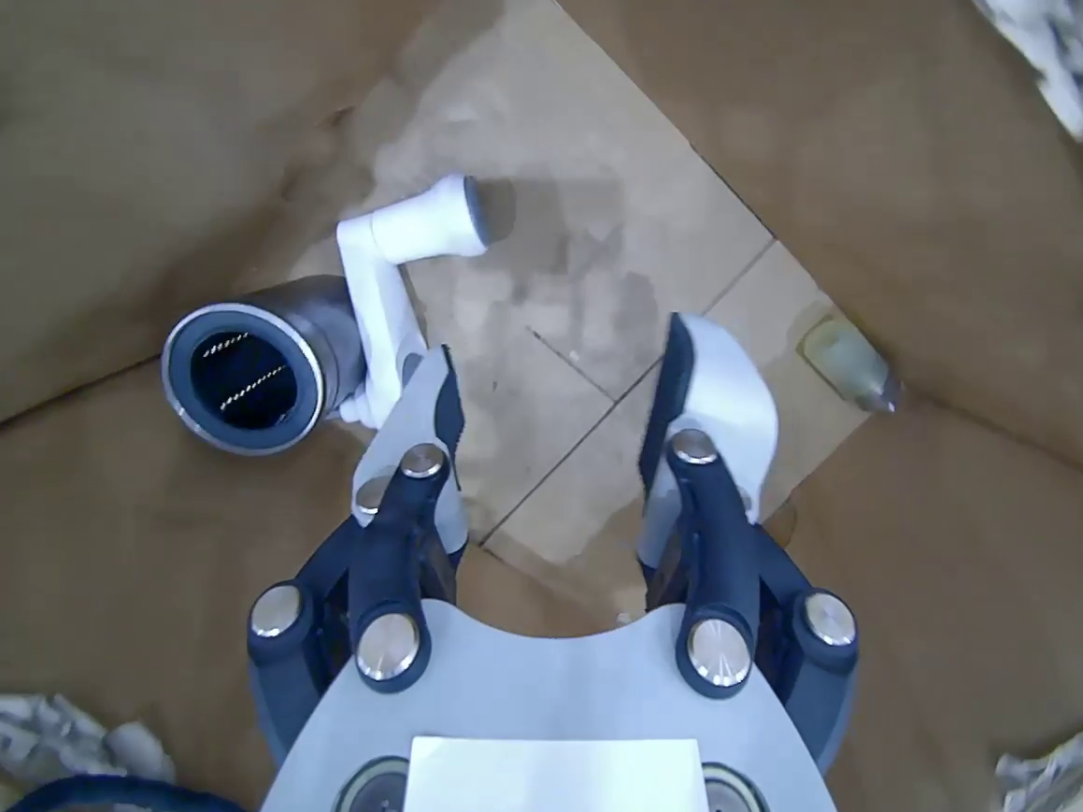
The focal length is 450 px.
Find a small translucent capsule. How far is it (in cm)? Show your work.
Pixel: (844, 362)
Edge pixels: (832, 388), (874, 346)
Span in the image = √((874 - 832)² + (388 - 346)²) = 59 px
Actual span ≈ 2.8 cm
Depth = focal length × actual span / span in the image = 450 × 2.8 / 59 = 21.4 cm
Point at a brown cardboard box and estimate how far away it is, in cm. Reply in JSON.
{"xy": [232, 1], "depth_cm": 10.2}
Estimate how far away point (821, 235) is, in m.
0.170
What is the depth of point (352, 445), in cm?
22.1
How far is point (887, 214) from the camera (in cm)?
12.6
